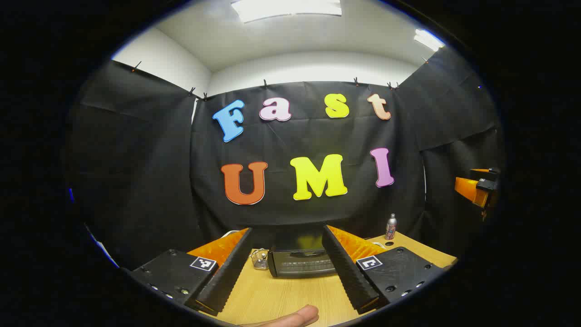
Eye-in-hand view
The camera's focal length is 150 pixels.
Operator: Range to the black electric oven located at [302, 262]?
A. 16.1 inches
B. 35.4 inches
Robot: A
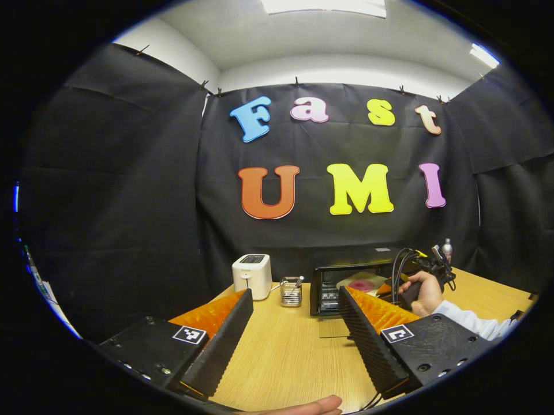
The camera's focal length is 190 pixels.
Operator: Range to the spot at [279, 112]?
A. 36.7 inches
B. 80.1 inches
C. 381.3 inches
D. 174.7 inches
Robot: A
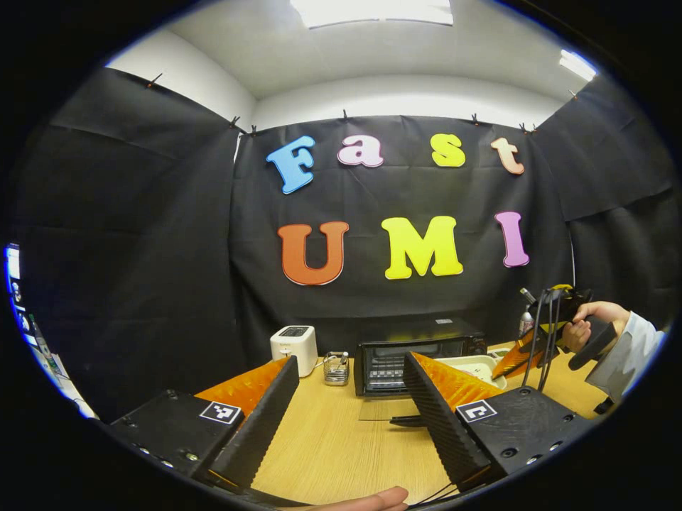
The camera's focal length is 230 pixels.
Operator: Range to the black electric oven located at [388, 366]?
A. 42.2 inches
B. 23.0 inches
Robot: B
